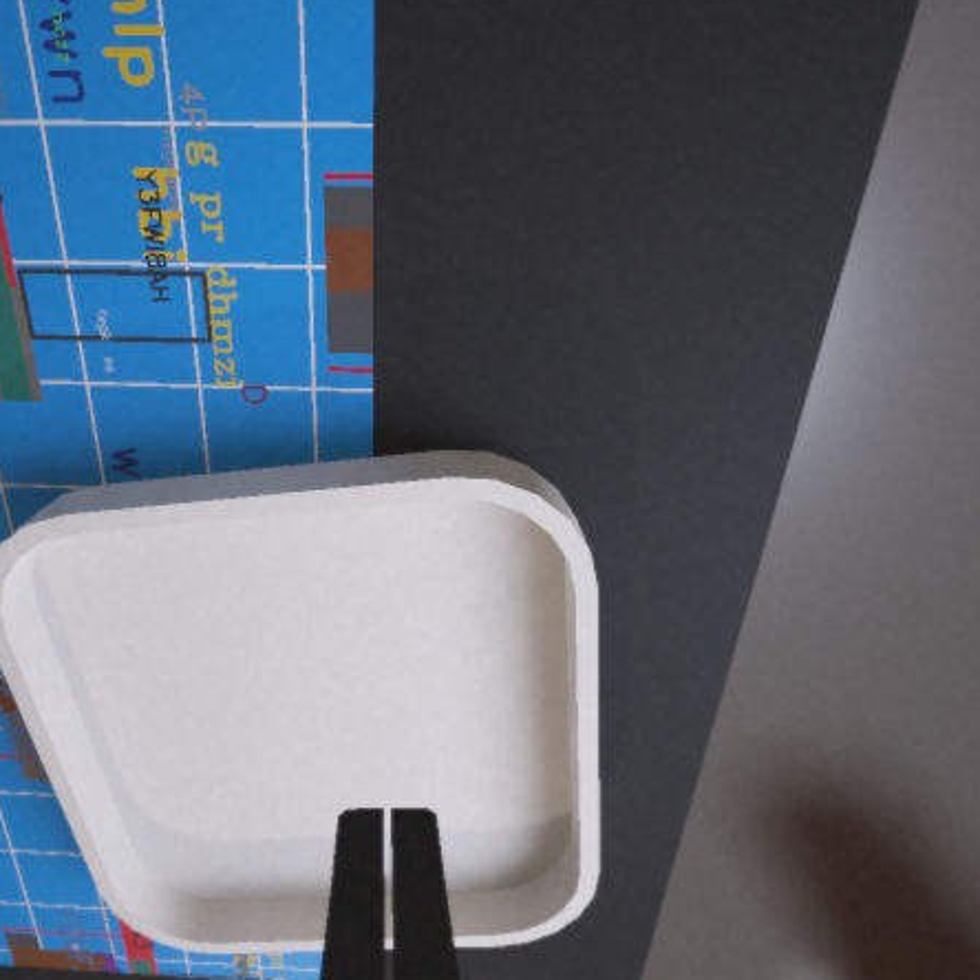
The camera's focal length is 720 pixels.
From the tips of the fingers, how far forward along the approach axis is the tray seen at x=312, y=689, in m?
0.134 m
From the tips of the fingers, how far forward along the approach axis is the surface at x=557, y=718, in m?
0.127 m
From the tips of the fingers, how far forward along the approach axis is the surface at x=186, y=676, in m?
0.138 m
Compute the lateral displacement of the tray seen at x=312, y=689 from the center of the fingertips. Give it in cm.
2.8 cm to the left
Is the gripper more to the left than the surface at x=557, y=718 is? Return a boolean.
true
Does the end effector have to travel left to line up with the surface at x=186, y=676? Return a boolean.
true
